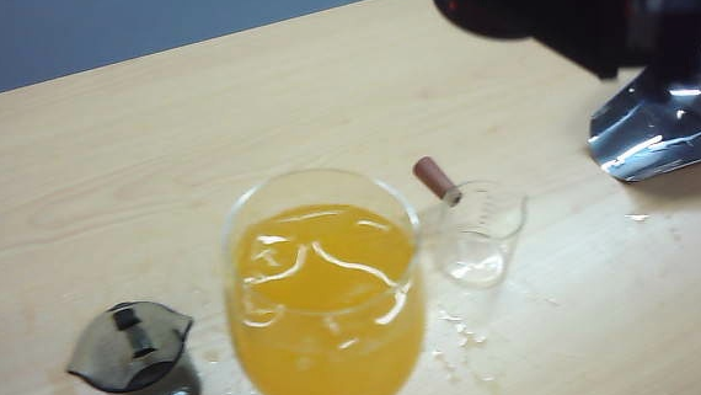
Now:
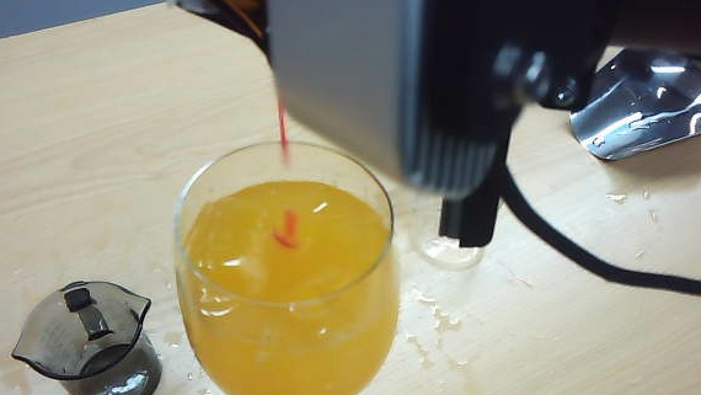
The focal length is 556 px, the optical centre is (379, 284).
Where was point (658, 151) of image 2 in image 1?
[678, 173]
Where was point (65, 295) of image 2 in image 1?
[114, 315]
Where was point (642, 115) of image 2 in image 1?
[662, 137]
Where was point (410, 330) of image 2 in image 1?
[436, 347]
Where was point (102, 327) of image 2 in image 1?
[147, 345]
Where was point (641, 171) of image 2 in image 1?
[661, 192]
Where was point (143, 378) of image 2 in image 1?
[184, 394]
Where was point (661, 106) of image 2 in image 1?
[680, 128]
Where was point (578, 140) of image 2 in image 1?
[598, 163]
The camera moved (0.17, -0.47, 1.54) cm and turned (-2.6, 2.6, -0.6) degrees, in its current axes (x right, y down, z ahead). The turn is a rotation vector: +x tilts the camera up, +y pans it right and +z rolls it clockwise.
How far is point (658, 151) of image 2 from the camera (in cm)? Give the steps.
Match in image 1: (678, 173)
Lens distortion: small
With the camera's turn undone = (678, 173) rotated by (2.6, -2.6, 0.6) degrees = (650, 152)
Parallax in x = 650 − 658 = -8 px, too small to triangulate
Depth ≈ 50.1 cm
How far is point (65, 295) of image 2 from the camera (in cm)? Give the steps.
Match in image 1: (114, 315)
Lens distortion: small
With the camera's turn undone = (114, 315) rotated by (2.6, -2.6, 0.6) degrees = (83, 287)
Parallax in x = 83 − 65 = 18 px
Pixels from centre = 83 − 379 = -296 px
Depth = (focal length × move right − pixels from centre × move ahead) ÷ parallax = (556 × 0.17 − (-296) × 1.54) ÷ 18 = (94.52 − (-455.84)) ÷ 18 = 550.36 ÷ 18 = 30.6 cm
